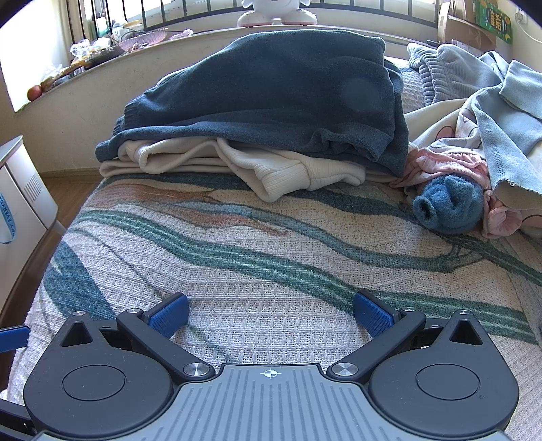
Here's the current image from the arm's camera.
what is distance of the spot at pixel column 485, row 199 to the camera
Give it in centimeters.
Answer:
It's about 13.4 cm away.
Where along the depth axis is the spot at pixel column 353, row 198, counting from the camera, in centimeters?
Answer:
The camera is 19.7 cm from the spot at pixel column 353, row 198.
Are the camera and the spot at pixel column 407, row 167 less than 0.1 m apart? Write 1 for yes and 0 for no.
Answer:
0
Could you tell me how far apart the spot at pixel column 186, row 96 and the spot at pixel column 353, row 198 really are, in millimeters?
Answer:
Approximately 199 mm.
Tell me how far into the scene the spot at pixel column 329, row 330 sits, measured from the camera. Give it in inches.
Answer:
The depth is 5.0 in.
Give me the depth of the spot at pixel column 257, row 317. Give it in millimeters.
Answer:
The spot at pixel column 257, row 317 sits about 132 mm away.
